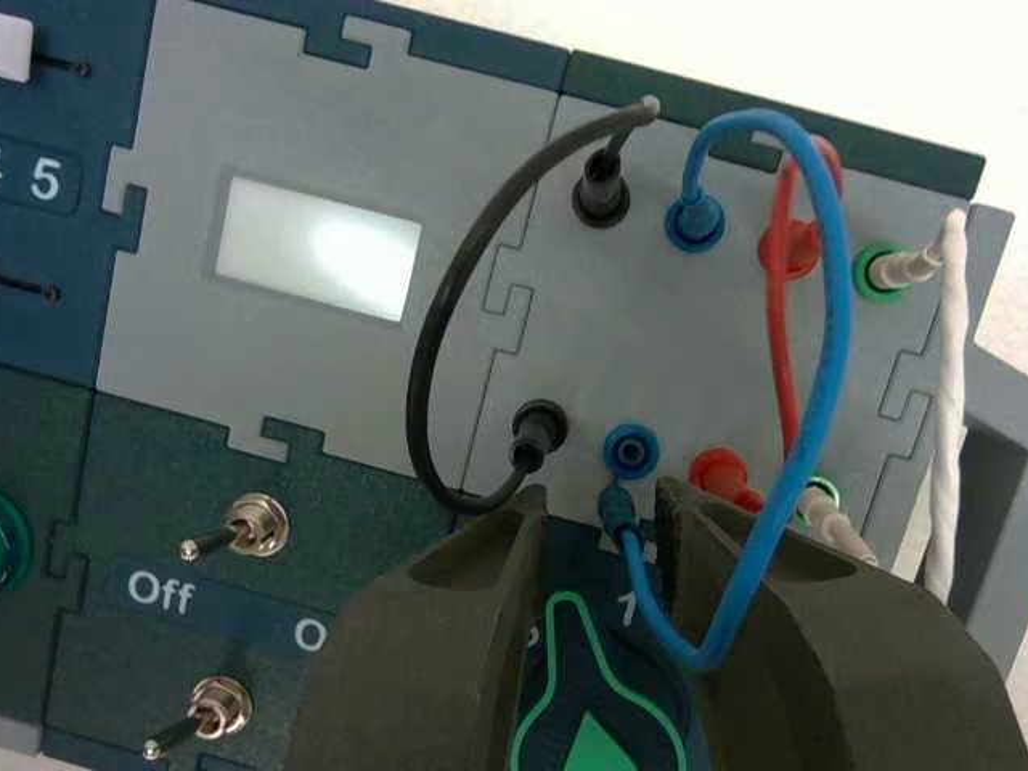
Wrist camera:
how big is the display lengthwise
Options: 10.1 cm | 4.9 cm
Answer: 4.9 cm
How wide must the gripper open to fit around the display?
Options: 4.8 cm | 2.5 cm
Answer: 2.5 cm
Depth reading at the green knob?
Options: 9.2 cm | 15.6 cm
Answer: 15.6 cm
